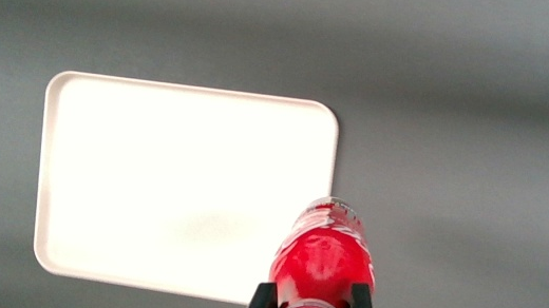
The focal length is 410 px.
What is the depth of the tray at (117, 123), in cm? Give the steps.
Physical size ≈ 26.9 cm
Edge pixels: (169, 292), (195, 87)
Apparent size = √((195 - 169)² + (292 - 87)²) = 207 px
Distance from the camera = focal length · physical size / apparent size = 410 · 26.9 / 207 = 53.3 cm
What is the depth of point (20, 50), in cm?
52.6
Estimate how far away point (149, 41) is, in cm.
51.8
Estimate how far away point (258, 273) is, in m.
0.52
